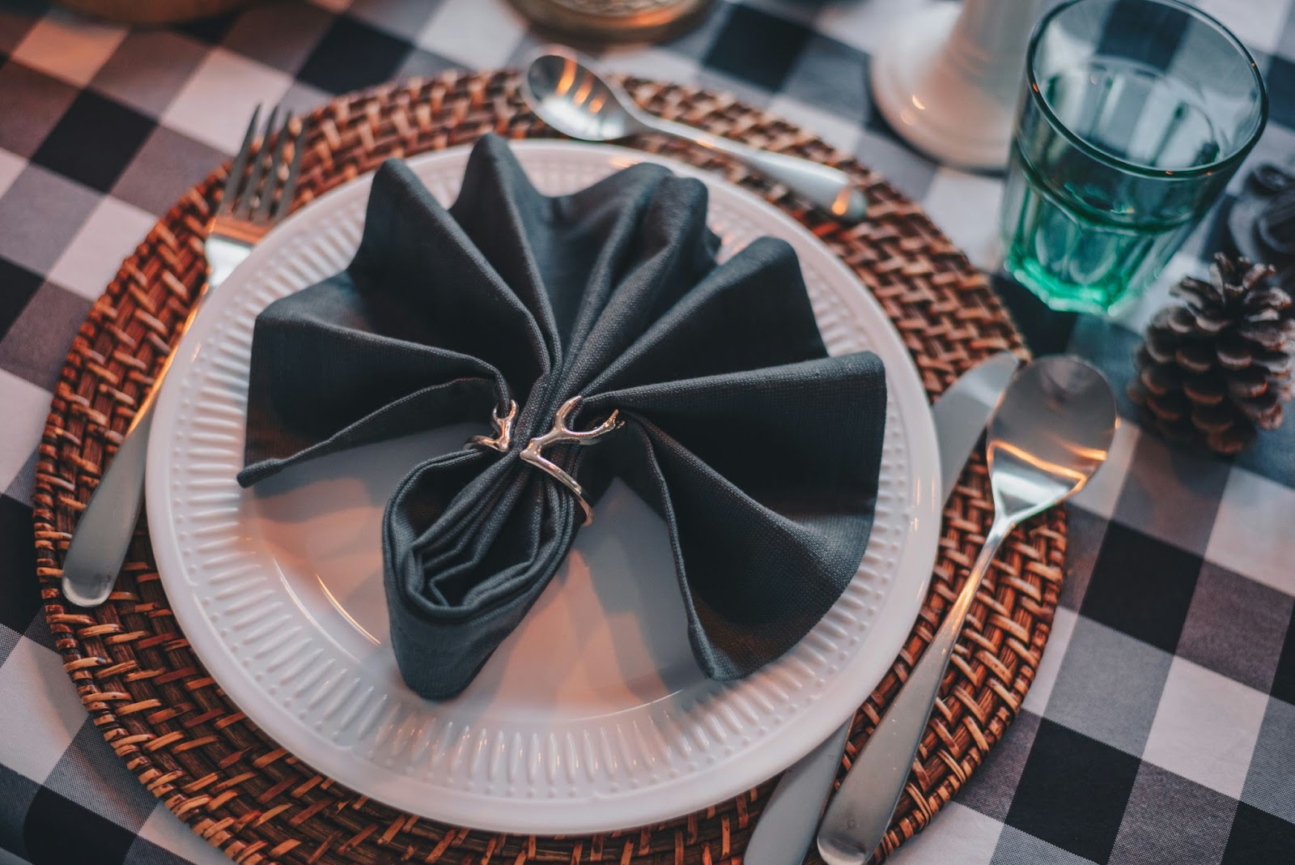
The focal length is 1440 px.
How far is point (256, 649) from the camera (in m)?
0.46
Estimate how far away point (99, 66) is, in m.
0.61
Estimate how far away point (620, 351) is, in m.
0.48
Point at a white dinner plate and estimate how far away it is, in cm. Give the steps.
Location: (593, 620)
Edge pixels: (153, 510), (898, 646)
Size in the image = √((898 - 153)² + (646 - 510)²) = 757 px
Actual size ≈ 24.9 cm
Depth = focal length × actual size / size in the image = 1440 × 24.9 / 757 = 47.4 cm
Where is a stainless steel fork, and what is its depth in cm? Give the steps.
Location: (222, 254)
Edge pixels: (70, 600), (288, 114)
Size in the image = √((288 - 70)² + (600 - 114)²) = 533 px
Actual size ≈ 20.1 cm
Depth = focal length × actual size / size in the image = 1440 × 20.1 / 533 = 54.3 cm
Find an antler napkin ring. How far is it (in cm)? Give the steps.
Location: (547, 441)
Edge pixels: (474, 435), (596, 443)
Size in the image = √((596 - 474)² + (443 - 435)²) = 122 px
Actual size ≈ 3.9 cm
Depth = focal length × actual size / size in the image = 1440 × 3.9 / 122 = 46.0 cm
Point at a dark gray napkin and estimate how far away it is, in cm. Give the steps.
Location: (606, 343)
Edge pixels: (259, 317), (876, 488)
Size in the image = √((876 - 259)² + (488 - 317)²) = 640 px
Actual size ≈ 21.4 cm
Depth = focal length × actual size / size in the image = 1440 × 21.4 / 640 = 48.1 cm
